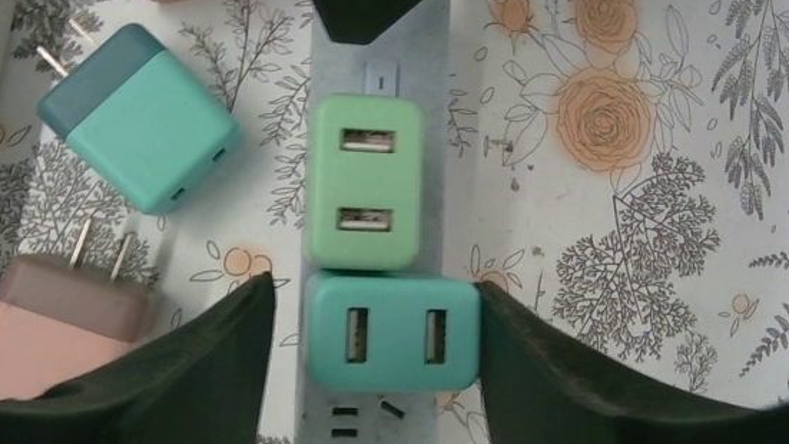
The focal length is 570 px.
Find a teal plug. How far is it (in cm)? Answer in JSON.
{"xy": [128, 111], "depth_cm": 16.5}
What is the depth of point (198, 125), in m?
0.169
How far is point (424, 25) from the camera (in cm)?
17.9
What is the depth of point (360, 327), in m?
0.127
